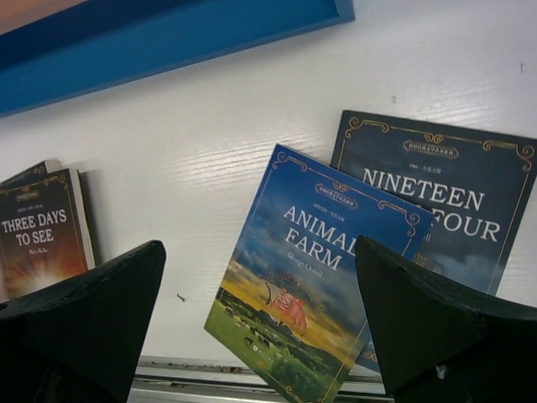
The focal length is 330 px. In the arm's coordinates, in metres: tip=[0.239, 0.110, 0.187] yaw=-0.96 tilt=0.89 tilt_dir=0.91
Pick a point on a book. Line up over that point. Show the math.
Book: at (288, 314)
Spot straight below the gripper: (322, 220)
Error right in the picture: about -0.033 m
Error up in the picture: about -0.087 m
Picture right, in the arm's axes = (cos(yaw), sin(yaw)) = (cos(-0.96), sin(-0.96)) = (0.574, -0.819)
Picture up, in the arm's axes = (-sin(yaw), cos(yaw)) = (0.819, 0.574)
Move = error right * picture right + error up * picture up = -0.033 * (0.574, -0.819) + (-0.087) * (0.819, 0.574) = (-0.090, -0.023) m
New position = tip + move = (0.239, 0.110) + (-0.090, -0.023) = (0.149, 0.087) m
Length of the move = sqrt((-0.090)^2 + (-0.023)^2) = 0.093 m
Lined up before moving (within 0.02 m)? 0.093 >= 0.02, so no
